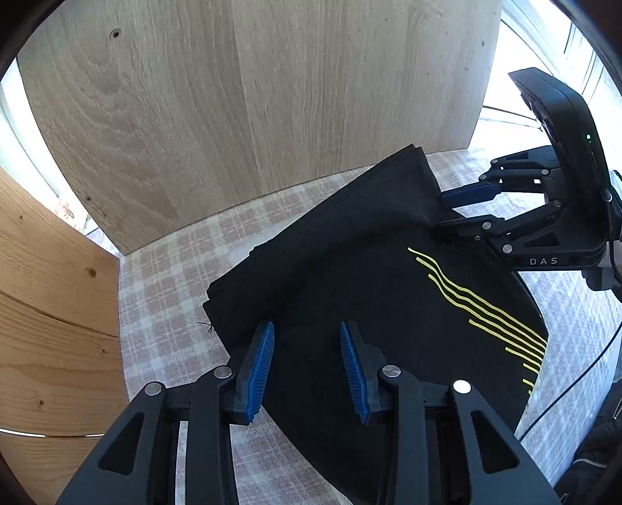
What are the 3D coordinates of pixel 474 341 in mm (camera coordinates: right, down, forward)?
(130, 61, 146)

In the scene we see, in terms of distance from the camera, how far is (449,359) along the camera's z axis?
5.55 inches

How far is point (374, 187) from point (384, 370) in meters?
0.114

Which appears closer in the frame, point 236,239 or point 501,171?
point 501,171

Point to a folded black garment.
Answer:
(350, 272)

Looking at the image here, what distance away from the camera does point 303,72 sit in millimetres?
146

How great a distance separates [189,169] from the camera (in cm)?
17.3

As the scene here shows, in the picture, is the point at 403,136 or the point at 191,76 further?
the point at 403,136

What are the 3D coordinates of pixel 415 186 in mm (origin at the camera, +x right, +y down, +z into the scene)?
(83, -60, 166)

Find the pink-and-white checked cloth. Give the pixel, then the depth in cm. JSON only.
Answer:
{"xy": [163, 295], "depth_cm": 18.4}

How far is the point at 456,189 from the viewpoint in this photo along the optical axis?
0.169 m

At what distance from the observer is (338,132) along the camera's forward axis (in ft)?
0.683

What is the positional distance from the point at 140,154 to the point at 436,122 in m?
0.332

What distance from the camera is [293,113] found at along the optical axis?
0.174 m

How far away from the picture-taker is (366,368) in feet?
0.266

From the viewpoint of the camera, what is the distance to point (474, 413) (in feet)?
0.167

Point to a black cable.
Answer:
[578, 379]

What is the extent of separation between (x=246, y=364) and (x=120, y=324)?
0.573 ft

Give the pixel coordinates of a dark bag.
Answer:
(594, 455)

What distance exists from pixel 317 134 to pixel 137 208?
0.180 meters

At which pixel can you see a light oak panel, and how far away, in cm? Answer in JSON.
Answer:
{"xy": [253, 97], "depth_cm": 14.8}

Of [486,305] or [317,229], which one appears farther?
[486,305]
